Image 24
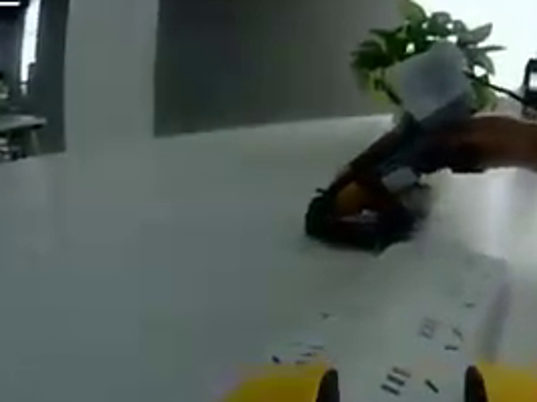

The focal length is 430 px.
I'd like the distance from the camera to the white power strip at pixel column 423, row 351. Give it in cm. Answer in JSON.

{"answer_cm": 17.4}

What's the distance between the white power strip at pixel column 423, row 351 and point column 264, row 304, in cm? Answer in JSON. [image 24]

{"answer_cm": 12.9}

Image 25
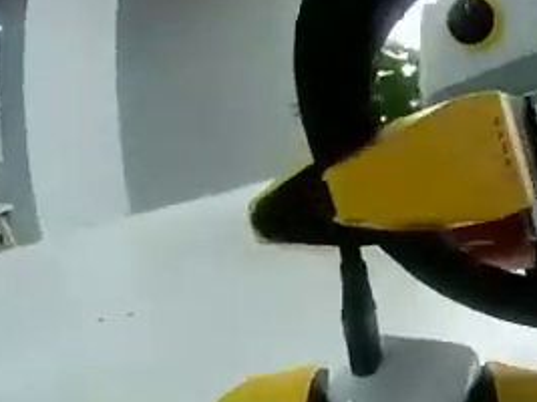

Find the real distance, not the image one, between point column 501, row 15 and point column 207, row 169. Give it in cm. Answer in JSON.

{"answer_cm": 281.0}

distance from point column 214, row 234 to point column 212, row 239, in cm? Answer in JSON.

{"answer_cm": 3.2}

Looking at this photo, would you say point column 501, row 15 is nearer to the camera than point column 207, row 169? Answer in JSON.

{"answer": true}

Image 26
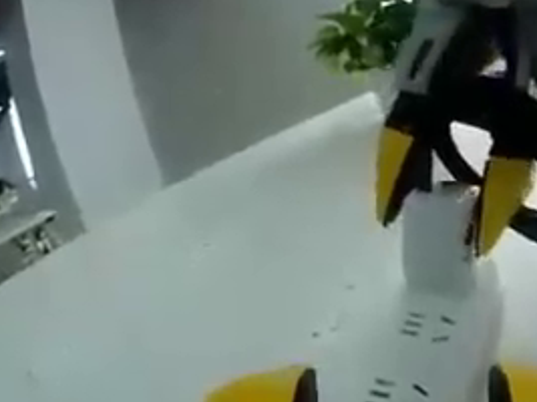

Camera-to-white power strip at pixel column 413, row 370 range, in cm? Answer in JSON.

{"answer_cm": 19.6}

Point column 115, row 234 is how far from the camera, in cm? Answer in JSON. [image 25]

{"answer_cm": 82.2}

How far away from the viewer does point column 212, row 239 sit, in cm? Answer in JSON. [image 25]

{"answer_cm": 70.0}

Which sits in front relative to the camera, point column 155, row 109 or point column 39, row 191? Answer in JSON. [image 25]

{"answer": "point column 39, row 191"}

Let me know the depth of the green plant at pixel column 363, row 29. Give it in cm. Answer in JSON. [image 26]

{"answer_cm": 86.3}

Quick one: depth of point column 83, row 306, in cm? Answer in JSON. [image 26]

{"answer_cm": 46.3}

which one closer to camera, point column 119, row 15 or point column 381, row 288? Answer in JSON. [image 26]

{"answer": "point column 381, row 288"}

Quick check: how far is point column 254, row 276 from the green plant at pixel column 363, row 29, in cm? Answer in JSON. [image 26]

{"answer_cm": 68.9}

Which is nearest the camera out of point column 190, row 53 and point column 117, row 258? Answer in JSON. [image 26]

{"answer": "point column 117, row 258"}

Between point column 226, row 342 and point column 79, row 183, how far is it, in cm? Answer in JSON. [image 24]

{"answer_cm": 44.4}

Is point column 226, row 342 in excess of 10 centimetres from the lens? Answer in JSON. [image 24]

{"answer": true}

